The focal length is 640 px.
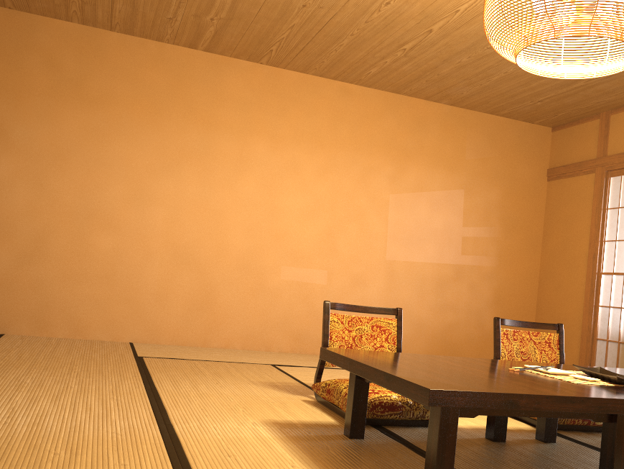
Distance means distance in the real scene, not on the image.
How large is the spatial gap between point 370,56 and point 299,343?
8.27 feet

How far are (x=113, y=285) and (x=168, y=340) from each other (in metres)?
0.64

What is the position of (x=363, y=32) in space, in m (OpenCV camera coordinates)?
(0.38, -1.48, 4.71)

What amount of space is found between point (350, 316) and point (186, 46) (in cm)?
304

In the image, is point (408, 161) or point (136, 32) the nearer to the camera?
point (136, 32)

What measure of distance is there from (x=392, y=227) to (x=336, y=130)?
3.42ft

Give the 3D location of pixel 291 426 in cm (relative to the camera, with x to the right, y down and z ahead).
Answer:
(-9, 84, 276)

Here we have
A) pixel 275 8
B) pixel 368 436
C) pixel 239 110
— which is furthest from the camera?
pixel 239 110

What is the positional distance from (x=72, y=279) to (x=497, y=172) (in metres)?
4.11

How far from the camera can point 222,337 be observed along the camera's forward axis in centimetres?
545

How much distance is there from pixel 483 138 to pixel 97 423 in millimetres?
4924

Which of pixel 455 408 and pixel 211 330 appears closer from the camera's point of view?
pixel 455 408

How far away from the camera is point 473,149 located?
248 inches

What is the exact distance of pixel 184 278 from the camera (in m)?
5.37

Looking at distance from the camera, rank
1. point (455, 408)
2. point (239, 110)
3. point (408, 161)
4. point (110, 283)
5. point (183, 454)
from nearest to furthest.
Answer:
1. point (455, 408)
2. point (183, 454)
3. point (110, 283)
4. point (239, 110)
5. point (408, 161)

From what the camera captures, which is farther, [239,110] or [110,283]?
[239,110]

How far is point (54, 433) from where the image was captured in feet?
7.49

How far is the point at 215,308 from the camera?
17.9 ft

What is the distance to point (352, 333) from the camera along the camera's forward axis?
11.6ft

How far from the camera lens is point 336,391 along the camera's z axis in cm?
312

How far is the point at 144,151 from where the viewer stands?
5.32m

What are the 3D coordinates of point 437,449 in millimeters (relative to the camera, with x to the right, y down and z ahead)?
(396, 678, 1977)

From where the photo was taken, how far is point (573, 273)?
6019 millimetres
